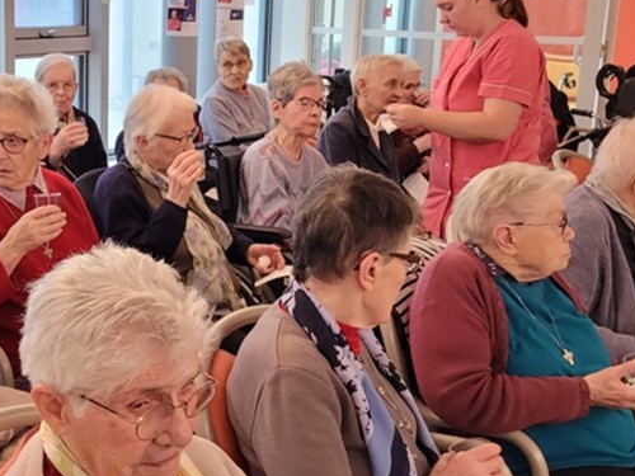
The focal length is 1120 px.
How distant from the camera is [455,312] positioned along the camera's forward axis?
2.12m

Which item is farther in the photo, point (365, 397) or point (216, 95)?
point (216, 95)

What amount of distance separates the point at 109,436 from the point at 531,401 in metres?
1.07

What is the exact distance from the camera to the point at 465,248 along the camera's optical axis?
2247 mm

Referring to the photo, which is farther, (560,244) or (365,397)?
(560,244)

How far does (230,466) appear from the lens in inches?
59.2

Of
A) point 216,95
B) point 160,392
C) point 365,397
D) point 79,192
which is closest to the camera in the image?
point 160,392

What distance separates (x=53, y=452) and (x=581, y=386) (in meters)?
1.23

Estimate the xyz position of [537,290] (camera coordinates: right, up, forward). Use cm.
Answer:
(43, -10, 230)

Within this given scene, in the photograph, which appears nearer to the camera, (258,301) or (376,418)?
(376,418)

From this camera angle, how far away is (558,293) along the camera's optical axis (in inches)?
93.2

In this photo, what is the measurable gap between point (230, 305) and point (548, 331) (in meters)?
0.97

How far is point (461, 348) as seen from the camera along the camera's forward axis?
2.11 m

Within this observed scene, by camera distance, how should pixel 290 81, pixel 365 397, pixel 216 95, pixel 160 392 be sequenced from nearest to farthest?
pixel 160 392
pixel 365 397
pixel 290 81
pixel 216 95

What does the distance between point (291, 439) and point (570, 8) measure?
19.1 ft

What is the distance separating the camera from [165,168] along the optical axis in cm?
300

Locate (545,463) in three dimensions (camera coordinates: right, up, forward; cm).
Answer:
(42, -43, 217)

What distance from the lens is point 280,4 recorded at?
819 cm

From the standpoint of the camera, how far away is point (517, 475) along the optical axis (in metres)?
2.22

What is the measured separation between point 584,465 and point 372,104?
2.02 metres

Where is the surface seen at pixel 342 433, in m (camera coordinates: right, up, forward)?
(0.04, -0.30, 1.72)

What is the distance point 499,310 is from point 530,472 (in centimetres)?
32

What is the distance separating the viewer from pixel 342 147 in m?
3.88
